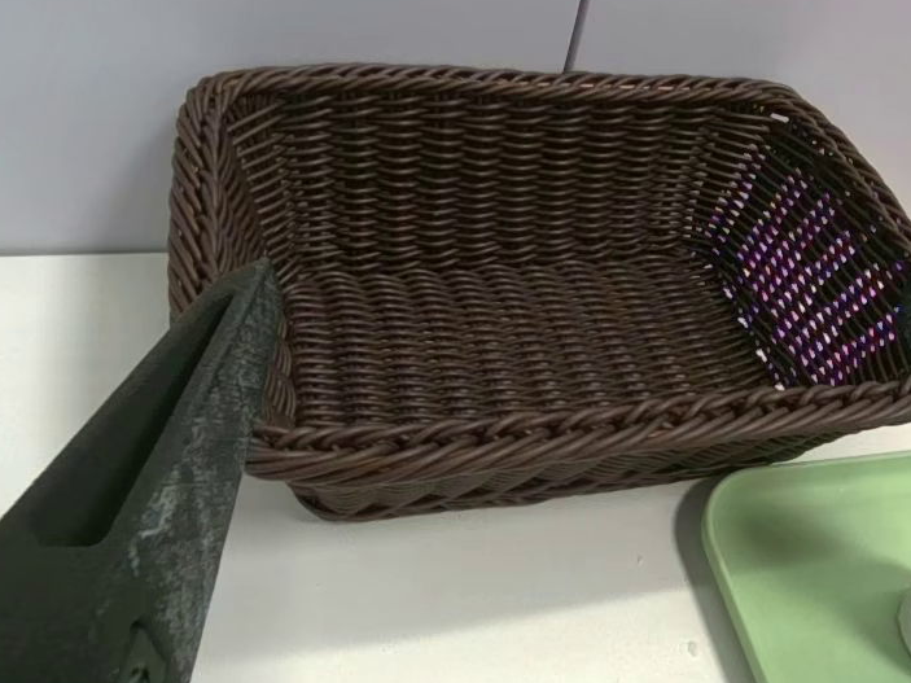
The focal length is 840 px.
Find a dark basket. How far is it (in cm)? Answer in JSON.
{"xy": [524, 274], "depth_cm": 43.4}
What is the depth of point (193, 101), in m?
0.324
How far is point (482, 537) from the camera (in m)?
0.336
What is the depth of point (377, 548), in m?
0.325
